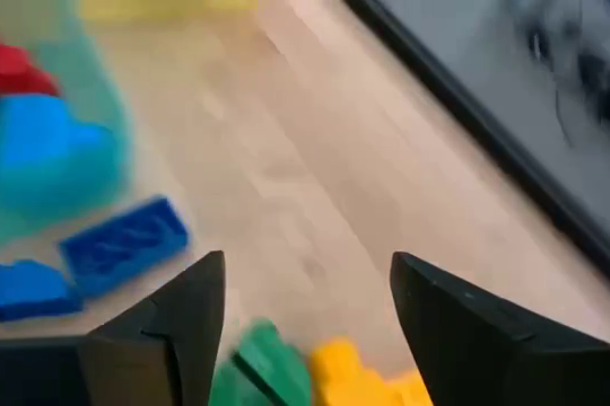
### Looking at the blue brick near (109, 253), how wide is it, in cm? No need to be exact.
3 cm

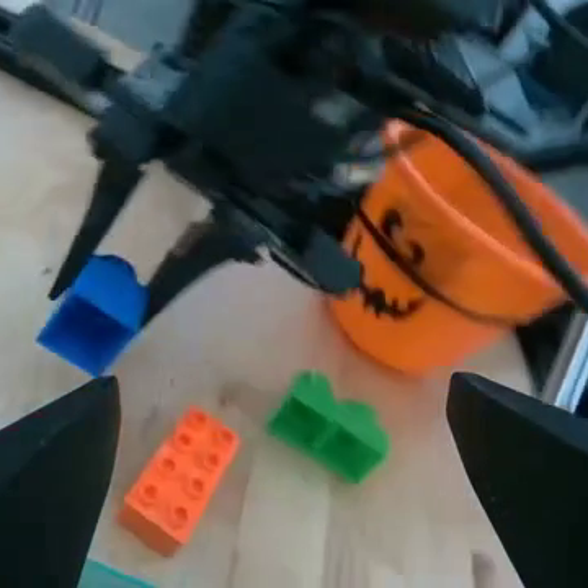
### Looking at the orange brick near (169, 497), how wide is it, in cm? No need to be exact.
3 cm

